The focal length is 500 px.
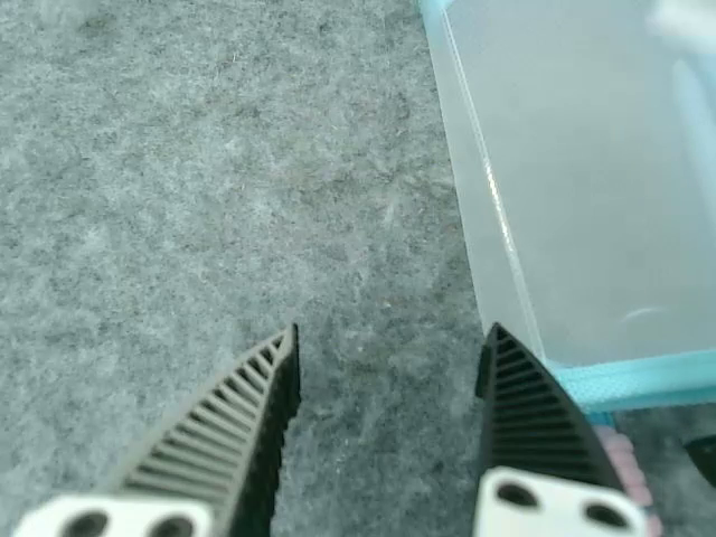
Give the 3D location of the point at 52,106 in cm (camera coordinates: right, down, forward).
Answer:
(-12.1, -6.5, 20.2)

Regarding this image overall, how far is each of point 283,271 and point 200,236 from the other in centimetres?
3.3

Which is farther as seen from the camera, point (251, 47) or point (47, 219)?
point (251, 47)

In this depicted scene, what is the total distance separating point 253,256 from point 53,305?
68mm

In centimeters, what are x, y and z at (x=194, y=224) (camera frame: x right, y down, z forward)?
(-5.9, -1.7, 18.3)

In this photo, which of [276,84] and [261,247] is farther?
[276,84]

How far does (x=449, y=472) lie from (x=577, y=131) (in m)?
0.144

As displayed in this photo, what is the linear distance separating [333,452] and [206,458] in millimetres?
74

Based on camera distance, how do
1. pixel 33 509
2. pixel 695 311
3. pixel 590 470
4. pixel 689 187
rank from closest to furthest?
pixel 590 470, pixel 33 509, pixel 695 311, pixel 689 187

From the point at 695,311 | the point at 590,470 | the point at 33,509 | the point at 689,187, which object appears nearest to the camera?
the point at 590,470

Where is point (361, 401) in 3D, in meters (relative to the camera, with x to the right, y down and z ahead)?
(0.002, 0.042, 0.161)

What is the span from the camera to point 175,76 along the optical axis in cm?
21.0

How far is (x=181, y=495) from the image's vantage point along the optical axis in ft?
0.258

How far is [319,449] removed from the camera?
0.507 ft

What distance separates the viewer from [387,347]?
6.61 inches

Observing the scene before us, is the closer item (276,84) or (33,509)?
(33,509)

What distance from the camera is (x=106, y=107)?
20.3 cm

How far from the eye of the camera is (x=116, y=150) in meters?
0.195

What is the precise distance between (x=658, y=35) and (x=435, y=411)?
20.4cm

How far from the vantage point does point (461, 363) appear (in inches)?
6.56

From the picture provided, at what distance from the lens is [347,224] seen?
18.6 cm

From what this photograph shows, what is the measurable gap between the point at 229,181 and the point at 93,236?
0.169 feet

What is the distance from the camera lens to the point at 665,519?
150 millimetres
